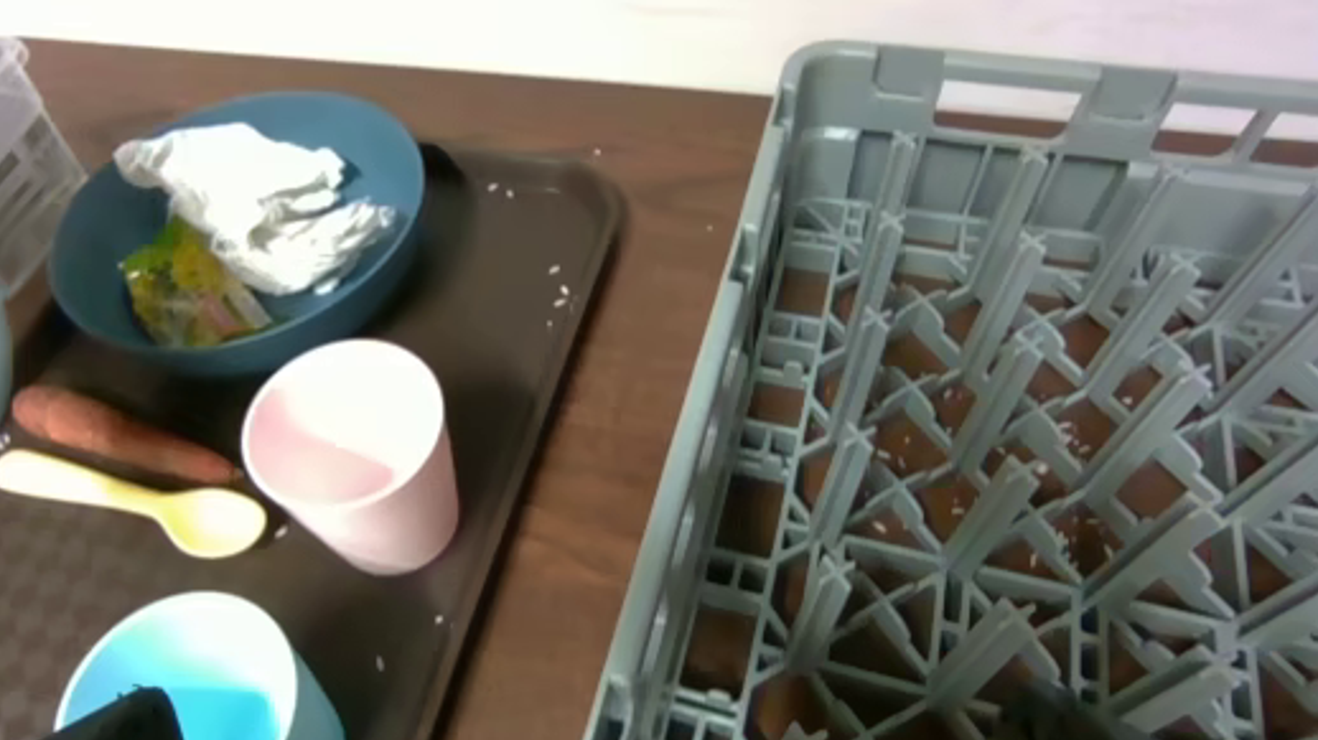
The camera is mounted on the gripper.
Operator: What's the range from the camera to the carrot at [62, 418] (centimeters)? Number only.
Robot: 39.9
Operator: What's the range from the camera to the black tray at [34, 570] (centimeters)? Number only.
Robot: 38.3
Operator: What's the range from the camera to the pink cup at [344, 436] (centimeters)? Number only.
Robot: 34.9
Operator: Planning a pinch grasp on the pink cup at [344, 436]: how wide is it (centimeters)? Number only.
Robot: 7.0
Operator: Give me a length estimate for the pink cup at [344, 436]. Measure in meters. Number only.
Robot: 0.099
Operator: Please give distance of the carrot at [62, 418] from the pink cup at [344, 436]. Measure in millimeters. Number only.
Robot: 160
